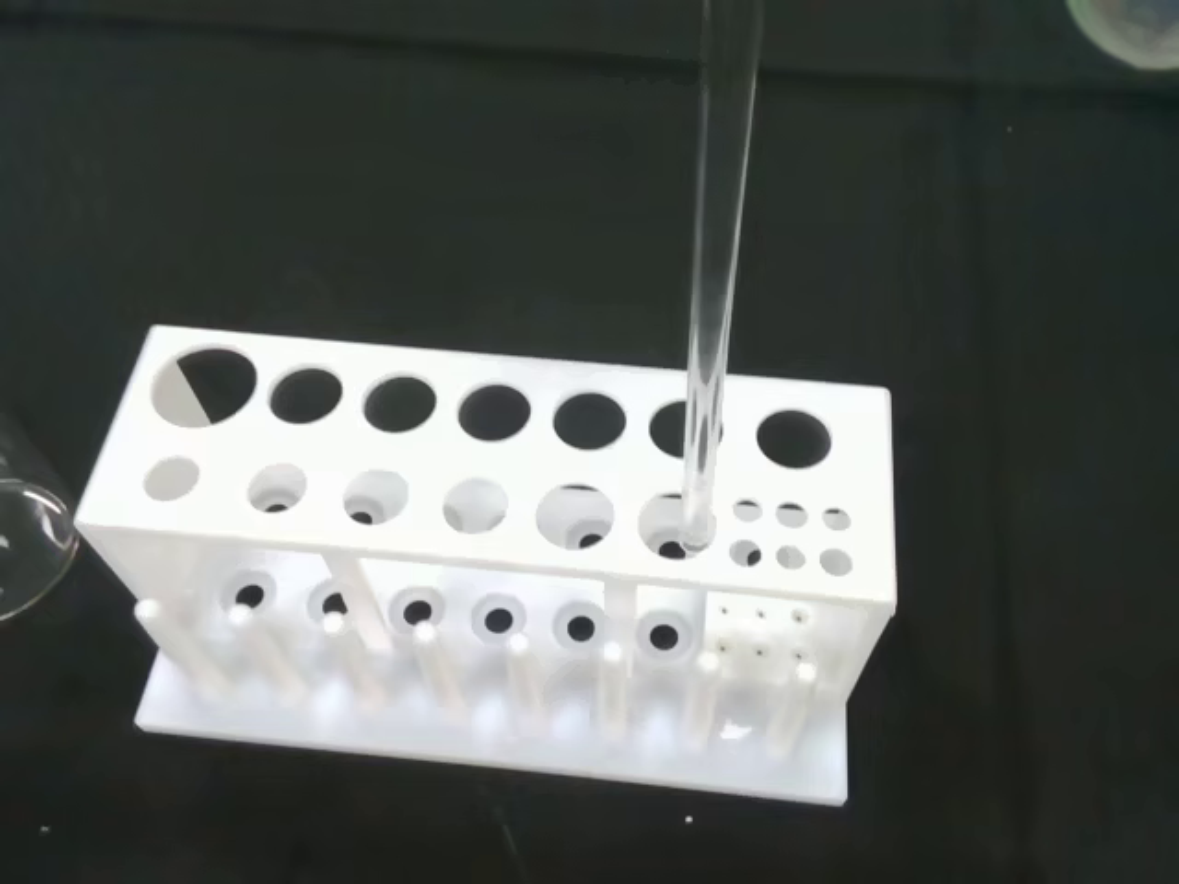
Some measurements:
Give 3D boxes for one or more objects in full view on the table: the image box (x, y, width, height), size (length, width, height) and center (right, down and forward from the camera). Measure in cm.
white test tube rack: [77, 328, 818, 475], [23.0, 13.6, 8.8], [-2.8, 2.6, 36.7] cm

